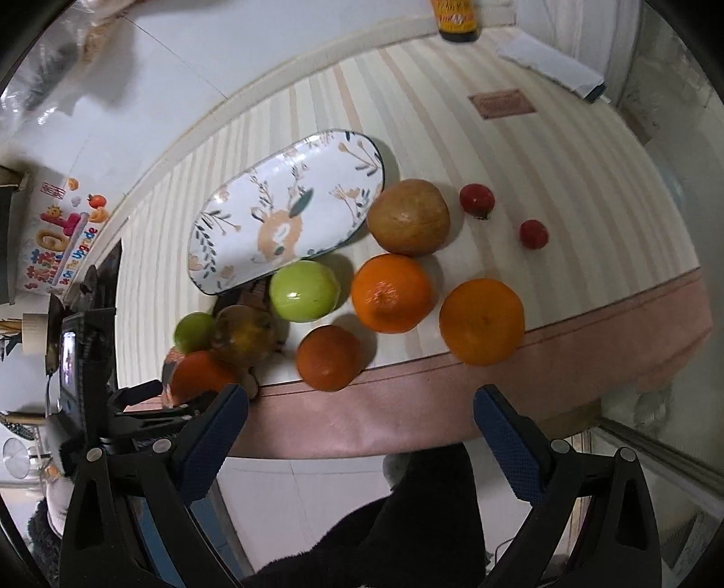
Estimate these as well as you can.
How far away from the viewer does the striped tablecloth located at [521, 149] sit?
21.8 cm
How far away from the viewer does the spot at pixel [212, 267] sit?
32.3 cm
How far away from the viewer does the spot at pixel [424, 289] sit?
20.2 cm
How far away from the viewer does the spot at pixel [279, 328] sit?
28.3 cm
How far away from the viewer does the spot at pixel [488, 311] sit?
17.4 cm
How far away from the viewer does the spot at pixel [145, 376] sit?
38.2 cm
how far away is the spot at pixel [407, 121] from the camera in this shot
26.9 cm
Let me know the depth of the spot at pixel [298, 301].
22.5 cm
